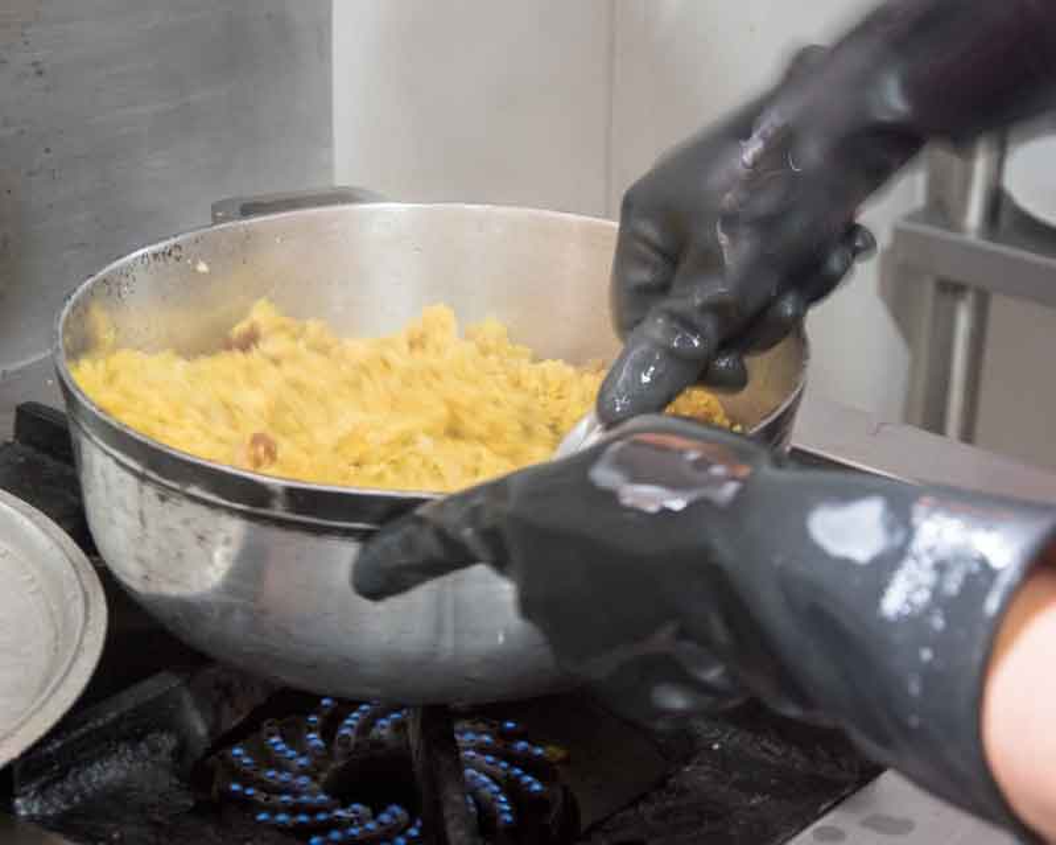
Q: length the metal pan handle please
Measure in meters. Round it. Leave out the unit.
A: 0.1
Q: Which sits in front relative to the camera, the large metal wok or the food in pan?
A: large metal wok
Q: Need depth of the metal pan handle from the camera. Measure in meters. Round it. Leave out the unit.
A: 1.4
